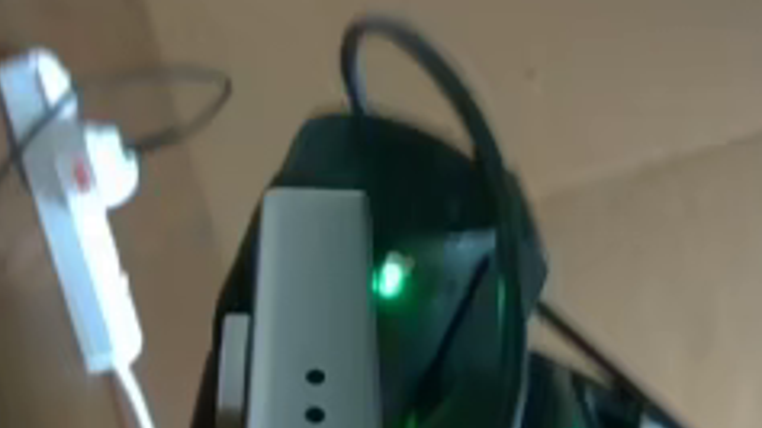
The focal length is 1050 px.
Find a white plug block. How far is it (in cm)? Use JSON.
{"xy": [75, 159], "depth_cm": 65.1}
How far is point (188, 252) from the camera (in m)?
0.982
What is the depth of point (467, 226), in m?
0.257
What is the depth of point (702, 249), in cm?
100.1
